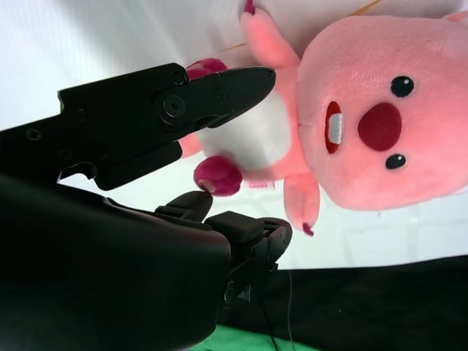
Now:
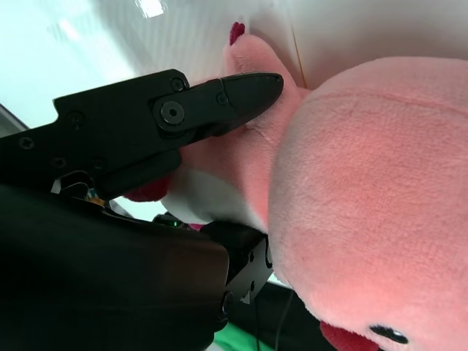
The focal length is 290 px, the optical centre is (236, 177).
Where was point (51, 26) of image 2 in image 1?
hidden
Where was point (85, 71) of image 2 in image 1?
hidden
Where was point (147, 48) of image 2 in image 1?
hidden
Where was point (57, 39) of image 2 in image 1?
hidden
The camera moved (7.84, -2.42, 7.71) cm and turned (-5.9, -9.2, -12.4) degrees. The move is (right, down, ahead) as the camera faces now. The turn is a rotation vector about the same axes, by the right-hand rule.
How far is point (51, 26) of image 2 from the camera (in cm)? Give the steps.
Same point in image 1: hidden, so can't triangulate
Estimated depth ≈ 19.5 cm
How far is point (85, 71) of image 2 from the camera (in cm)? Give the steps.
Same point in image 1: hidden, so can't triangulate
Estimated depth ≈ 22.0 cm
